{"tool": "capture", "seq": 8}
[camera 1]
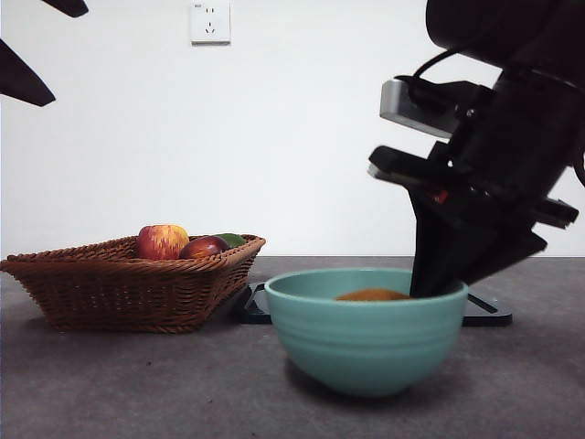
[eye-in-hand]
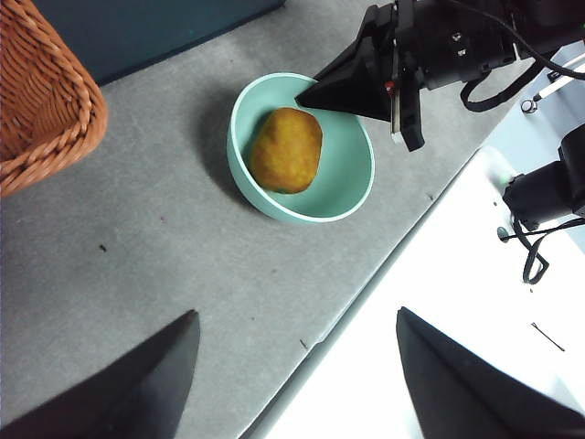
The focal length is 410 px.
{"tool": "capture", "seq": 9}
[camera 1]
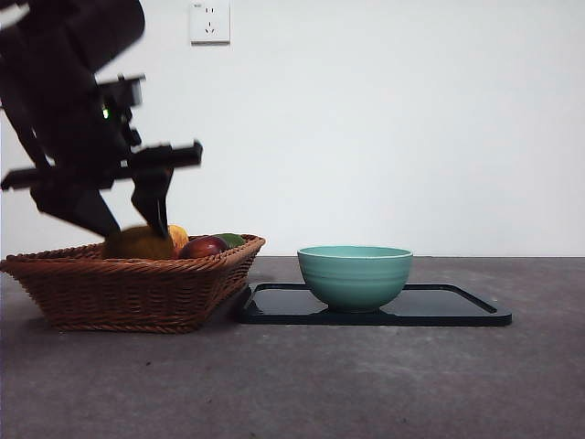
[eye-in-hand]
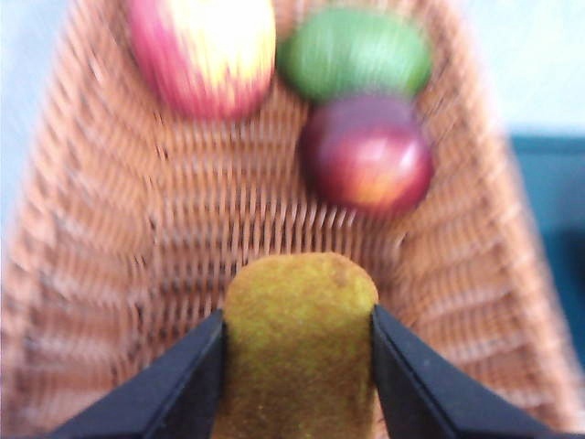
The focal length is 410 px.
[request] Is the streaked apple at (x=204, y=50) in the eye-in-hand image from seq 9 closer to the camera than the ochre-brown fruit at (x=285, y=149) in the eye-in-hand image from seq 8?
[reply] yes
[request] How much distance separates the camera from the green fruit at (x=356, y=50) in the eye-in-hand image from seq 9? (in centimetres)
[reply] 20.1 centimeters
